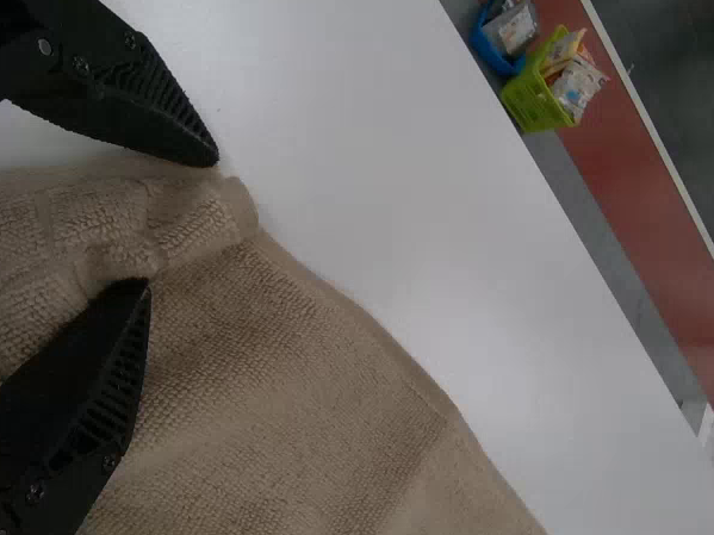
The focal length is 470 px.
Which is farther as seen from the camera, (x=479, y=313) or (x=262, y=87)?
(x=479, y=313)

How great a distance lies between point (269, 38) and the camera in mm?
220

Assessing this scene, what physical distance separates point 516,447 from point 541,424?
25 millimetres

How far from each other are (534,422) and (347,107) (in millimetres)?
226

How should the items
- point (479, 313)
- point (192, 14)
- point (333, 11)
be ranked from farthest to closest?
point (479, 313), point (333, 11), point (192, 14)

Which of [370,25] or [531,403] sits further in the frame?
[531,403]

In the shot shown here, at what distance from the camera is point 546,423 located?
30.7 centimetres

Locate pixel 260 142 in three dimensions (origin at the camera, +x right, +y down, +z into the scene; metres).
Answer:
(-0.045, -0.059, 0.218)

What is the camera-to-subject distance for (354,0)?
24.2 cm

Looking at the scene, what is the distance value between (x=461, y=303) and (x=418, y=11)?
6.68 inches

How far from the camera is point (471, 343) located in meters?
0.277

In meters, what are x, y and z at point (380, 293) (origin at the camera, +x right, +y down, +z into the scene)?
(0.013, 0.014, 0.249)

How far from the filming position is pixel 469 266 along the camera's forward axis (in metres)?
0.278

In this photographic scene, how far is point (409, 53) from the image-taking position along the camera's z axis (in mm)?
260

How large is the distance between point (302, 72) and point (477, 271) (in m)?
0.149

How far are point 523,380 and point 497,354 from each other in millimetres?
29

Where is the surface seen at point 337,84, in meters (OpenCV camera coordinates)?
(-0.010, -0.094, 0.238)

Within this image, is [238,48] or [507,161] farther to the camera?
[507,161]

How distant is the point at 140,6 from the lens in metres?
0.192

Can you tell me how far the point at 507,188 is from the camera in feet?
0.961

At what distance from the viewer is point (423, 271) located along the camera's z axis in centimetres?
26.3

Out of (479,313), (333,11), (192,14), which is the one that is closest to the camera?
(192,14)

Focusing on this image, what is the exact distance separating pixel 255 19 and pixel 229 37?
1.7 centimetres
